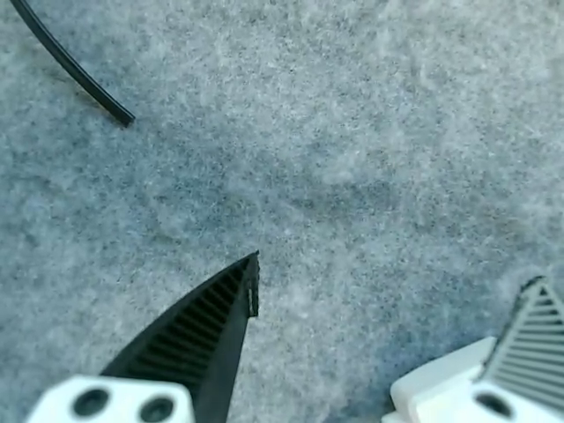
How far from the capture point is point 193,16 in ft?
0.778

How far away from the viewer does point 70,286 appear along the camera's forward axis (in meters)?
0.216

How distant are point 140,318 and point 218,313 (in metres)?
0.118

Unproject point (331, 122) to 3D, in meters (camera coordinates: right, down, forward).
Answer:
(0.025, -0.046, 0.199)

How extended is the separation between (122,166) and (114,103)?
3.7cm

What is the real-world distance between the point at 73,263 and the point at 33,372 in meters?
0.060

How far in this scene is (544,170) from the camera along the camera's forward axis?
16.9cm

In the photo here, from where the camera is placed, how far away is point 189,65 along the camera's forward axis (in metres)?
0.228

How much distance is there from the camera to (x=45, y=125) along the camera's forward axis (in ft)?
0.798

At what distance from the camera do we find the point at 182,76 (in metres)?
0.228

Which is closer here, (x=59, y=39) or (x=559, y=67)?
(x=559, y=67)

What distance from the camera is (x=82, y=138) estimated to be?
0.235 meters

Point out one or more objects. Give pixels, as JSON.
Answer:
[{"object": "grey carpet", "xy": [370, 123]}]

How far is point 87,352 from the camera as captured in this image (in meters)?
0.204

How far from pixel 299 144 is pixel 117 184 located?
0.342 ft

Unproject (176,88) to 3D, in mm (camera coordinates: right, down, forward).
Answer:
(-60, -71, 227)
